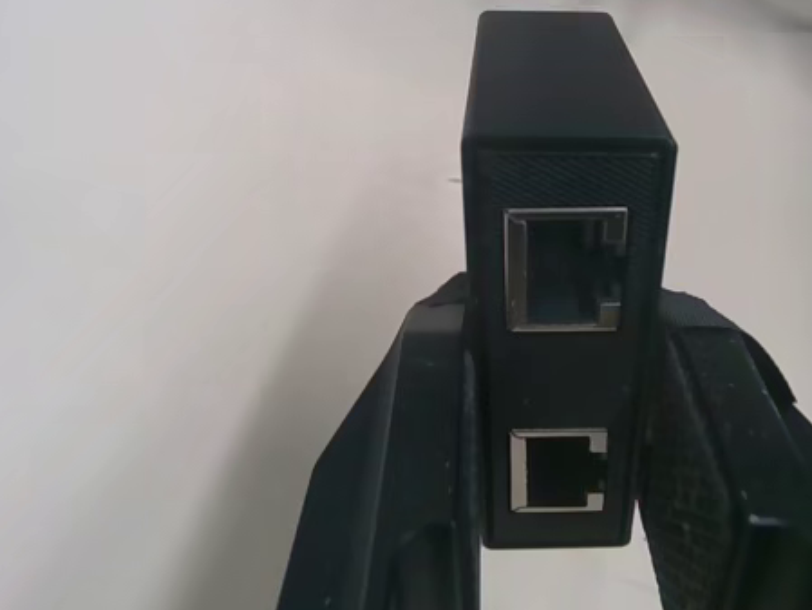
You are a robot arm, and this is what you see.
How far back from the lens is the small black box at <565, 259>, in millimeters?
Estimated at 71 mm.
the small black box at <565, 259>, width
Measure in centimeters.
Roughly 1.9 cm.
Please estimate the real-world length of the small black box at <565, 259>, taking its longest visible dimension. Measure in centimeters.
Estimated 7.3 cm.
